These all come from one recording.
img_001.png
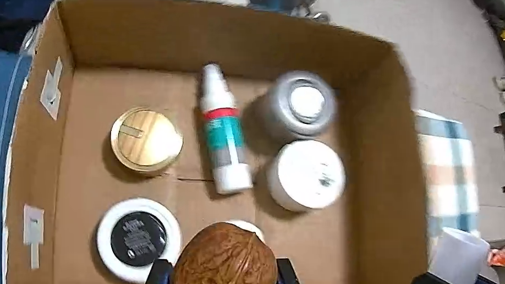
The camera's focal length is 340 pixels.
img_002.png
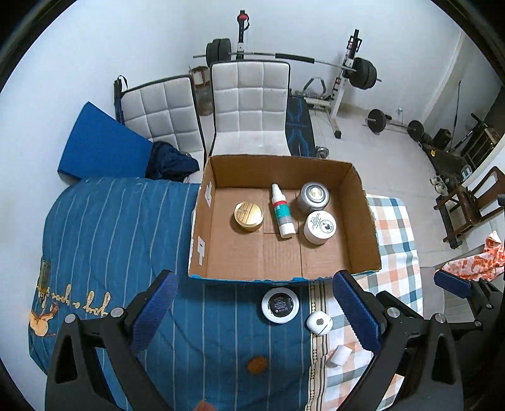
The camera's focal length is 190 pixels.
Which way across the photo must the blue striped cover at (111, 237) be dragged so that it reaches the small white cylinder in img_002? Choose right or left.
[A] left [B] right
[B]
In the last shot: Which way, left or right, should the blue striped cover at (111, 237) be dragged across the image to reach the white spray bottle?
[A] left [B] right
[B]
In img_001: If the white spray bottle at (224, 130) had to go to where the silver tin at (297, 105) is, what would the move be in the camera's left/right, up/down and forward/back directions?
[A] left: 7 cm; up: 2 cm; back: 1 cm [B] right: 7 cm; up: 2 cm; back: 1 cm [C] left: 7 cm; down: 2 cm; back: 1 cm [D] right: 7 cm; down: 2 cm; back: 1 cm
[B]
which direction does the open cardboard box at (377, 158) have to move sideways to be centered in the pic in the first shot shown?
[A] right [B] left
[B]
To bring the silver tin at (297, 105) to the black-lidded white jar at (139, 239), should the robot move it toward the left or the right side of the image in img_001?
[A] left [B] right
[A]
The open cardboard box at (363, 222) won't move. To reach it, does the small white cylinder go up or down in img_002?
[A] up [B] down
[A]
